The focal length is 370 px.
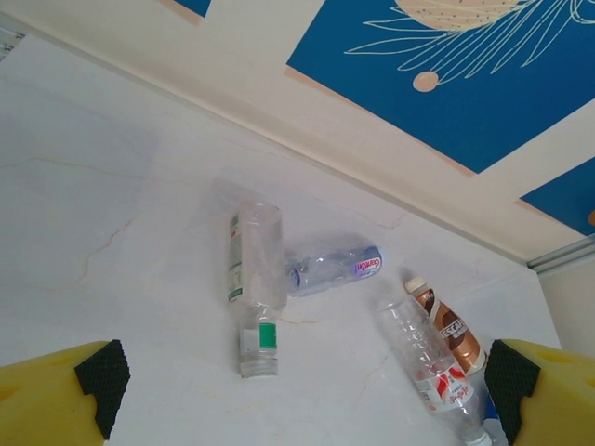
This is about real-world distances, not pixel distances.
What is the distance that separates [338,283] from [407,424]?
210 millimetres

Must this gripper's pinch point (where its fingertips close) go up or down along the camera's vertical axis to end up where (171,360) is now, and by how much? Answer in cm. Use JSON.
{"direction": "down", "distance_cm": 10.9}

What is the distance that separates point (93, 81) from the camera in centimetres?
49.6

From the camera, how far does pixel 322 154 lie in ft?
2.185

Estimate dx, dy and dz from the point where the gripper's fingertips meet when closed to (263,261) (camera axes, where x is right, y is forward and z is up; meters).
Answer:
(-0.042, 0.336, -0.011)

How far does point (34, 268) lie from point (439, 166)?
62.8 centimetres

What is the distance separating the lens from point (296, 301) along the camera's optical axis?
49.5 cm

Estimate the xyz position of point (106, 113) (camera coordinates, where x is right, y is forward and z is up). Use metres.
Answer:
(-0.255, 0.483, 0.145)

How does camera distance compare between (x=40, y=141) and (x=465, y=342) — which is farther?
(x=465, y=342)

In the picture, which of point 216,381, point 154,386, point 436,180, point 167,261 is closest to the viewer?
point 154,386

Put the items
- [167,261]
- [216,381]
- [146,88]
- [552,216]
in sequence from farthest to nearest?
[552,216] > [146,88] > [167,261] > [216,381]

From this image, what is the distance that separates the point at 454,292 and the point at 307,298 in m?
0.331

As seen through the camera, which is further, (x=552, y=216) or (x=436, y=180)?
(x=552, y=216)

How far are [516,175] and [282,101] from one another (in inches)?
18.05

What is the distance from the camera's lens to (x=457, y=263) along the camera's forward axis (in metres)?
0.736

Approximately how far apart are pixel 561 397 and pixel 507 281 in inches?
33.48

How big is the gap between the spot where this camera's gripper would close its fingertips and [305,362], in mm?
392

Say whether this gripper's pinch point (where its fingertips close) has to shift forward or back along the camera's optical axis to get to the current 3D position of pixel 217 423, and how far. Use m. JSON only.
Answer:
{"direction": "forward", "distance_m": 0.281}

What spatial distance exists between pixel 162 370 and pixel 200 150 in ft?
0.999

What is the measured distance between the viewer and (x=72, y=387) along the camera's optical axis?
7.5 cm

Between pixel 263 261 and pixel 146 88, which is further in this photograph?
pixel 146 88

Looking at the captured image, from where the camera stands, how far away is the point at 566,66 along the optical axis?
50.4cm

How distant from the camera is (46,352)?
329mm

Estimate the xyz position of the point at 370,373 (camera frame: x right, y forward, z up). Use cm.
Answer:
(10.0, 50.1, -20.8)

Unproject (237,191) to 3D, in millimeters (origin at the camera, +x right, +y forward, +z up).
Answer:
(-88, 533, 45)

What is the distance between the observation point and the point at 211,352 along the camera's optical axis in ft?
1.330

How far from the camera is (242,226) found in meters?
0.440
